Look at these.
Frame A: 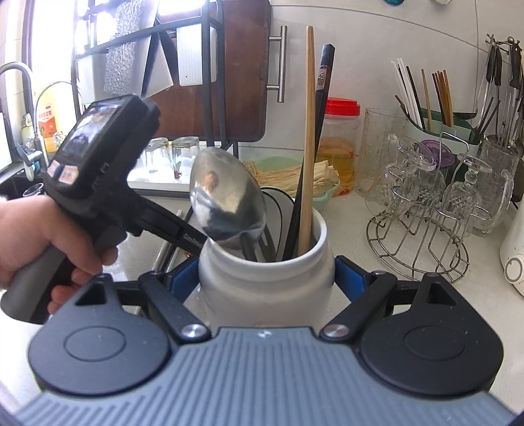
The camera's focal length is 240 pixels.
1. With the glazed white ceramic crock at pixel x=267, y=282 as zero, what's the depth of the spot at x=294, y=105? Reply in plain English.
The spot at x=294, y=105 is more remote from the camera than the glazed white ceramic crock at pixel x=267, y=282 by 0.35 meters.
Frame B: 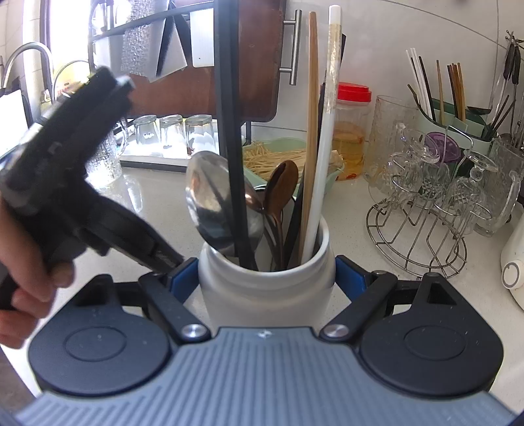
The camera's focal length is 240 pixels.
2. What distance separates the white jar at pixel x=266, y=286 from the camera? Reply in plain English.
From the look of it, the white jar at pixel x=266, y=286 is 0.09 meters from the camera.
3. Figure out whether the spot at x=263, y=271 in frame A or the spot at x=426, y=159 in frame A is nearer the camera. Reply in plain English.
When the spot at x=426, y=159 in frame A and the spot at x=263, y=271 in frame A are compared by distance to the camera, the closer is the spot at x=263, y=271 in frame A.
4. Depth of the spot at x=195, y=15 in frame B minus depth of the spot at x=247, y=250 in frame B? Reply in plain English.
Relative to the camera, the spot at x=195, y=15 in frame B is deeper than the spot at x=247, y=250 in frame B by 0.17 meters.
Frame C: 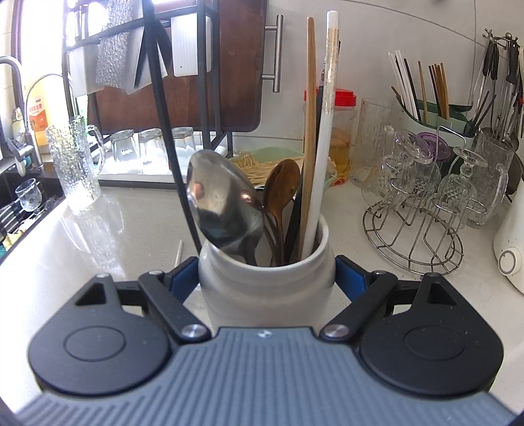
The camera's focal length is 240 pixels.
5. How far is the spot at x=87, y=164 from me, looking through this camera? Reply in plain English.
Seen from the camera, the spot at x=87, y=164 lies at a depth of 0.33 meters.
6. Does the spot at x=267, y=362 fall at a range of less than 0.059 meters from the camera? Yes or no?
Yes.
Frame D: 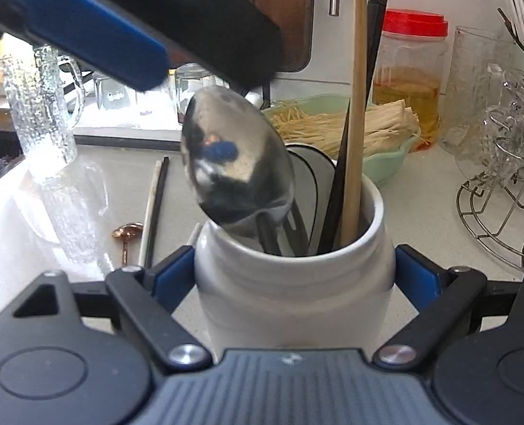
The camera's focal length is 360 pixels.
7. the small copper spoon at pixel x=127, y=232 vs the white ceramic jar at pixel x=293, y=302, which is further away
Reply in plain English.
For the small copper spoon at pixel x=127, y=232 versus the white ceramic jar at pixel x=293, y=302, the deeper object is the small copper spoon.
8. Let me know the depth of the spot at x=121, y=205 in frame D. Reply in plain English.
The spot at x=121, y=205 in frame D appears at a camera distance of 0.34 meters.
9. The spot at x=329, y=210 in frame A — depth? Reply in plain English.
The spot at x=329, y=210 in frame A is at a depth of 0.37 meters.
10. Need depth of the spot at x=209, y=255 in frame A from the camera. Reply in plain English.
Measured from the camera, the spot at x=209, y=255 in frame A is 0.10 meters away.
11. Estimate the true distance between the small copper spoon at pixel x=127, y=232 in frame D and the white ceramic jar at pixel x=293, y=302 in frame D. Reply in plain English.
Going straight from the small copper spoon at pixel x=127, y=232 in frame D to the white ceramic jar at pixel x=293, y=302 in frame D covers 0.24 meters.
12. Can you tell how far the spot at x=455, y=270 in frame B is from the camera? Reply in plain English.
From the look of it, the spot at x=455, y=270 in frame B is 0.23 meters from the camera.
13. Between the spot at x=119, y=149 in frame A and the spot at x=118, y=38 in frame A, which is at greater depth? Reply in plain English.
Of the spot at x=119, y=149 in frame A and the spot at x=118, y=38 in frame A, the more remote from the camera is the spot at x=118, y=38 in frame A.
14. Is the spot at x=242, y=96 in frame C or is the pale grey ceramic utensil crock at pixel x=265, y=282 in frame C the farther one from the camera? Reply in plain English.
Between the spot at x=242, y=96 in frame C and the pale grey ceramic utensil crock at pixel x=265, y=282 in frame C, the greater distance from the camera belongs to the spot at x=242, y=96 in frame C.
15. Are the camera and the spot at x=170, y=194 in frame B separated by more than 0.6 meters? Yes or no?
No.
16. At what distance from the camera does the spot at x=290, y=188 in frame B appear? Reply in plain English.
The spot at x=290, y=188 in frame B lies at roughly 0.12 meters from the camera.
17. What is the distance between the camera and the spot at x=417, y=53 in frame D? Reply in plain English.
From where the picture was taken, the spot at x=417, y=53 in frame D is about 0.33 meters away.
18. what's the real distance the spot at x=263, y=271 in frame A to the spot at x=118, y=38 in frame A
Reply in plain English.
The spot at x=263, y=271 in frame A and the spot at x=118, y=38 in frame A are 0.42 meters apart.
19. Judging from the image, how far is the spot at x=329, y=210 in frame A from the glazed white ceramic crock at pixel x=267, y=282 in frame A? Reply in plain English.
The spot at x=329, y=210 in frame A and the glazed white ceramic crock at pixel x=267, y=282 in frame A are 0.30 meters apart.
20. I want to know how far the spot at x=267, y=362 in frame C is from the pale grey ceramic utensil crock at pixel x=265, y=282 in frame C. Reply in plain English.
Straight-line distance, the spot at x=267, y=362 in frame C to the pale grey ceramic utensil crock at pixel x=265, y=282 in frame C: 0.04 meters.
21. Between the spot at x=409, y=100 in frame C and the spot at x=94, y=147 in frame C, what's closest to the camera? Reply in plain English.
When the spot at x=409, y=100 in frame C and the spot at x=94, y=147 in frame C are compared by distance to the camera, the closer is the spot at x=409, y=100 in frame C.
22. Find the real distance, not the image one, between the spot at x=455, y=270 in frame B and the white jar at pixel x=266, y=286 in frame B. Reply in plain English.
The actual distance between the spot at x=455, y=270 in frame B and the white jar at pixel x=266, y=286 in frame B is close to 0.29 meters.
